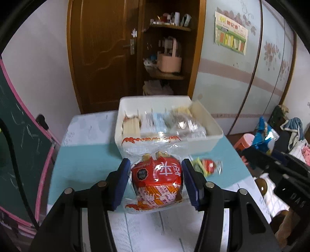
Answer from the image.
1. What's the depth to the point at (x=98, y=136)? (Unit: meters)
0.400m
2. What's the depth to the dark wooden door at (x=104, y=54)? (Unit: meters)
1.076m
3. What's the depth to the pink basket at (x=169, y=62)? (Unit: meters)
0.856m
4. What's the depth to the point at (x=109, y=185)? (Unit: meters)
0.076m
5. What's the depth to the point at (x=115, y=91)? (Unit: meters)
1.430m
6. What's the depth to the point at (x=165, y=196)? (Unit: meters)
0.083m
